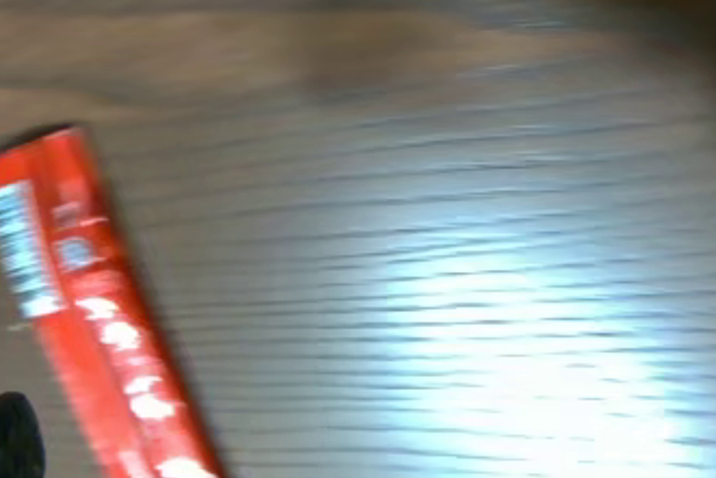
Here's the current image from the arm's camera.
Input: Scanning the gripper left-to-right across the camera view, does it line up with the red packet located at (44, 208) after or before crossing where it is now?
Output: before
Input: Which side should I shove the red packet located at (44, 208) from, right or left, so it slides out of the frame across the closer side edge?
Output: right
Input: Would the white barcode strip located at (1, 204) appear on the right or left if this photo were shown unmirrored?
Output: left
